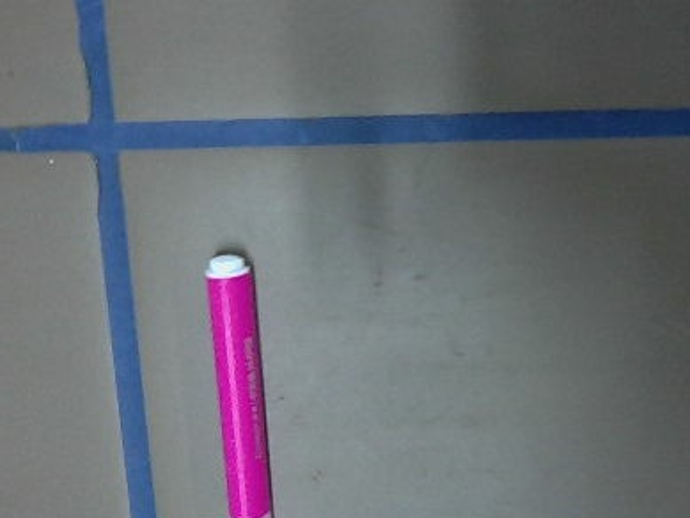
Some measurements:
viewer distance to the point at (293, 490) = 32.0 centimeters
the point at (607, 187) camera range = 28.0 centimeters
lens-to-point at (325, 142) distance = 28.7 centimeters
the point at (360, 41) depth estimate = 27.9 centimeters
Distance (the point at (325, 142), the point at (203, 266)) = 6.4 centimeters
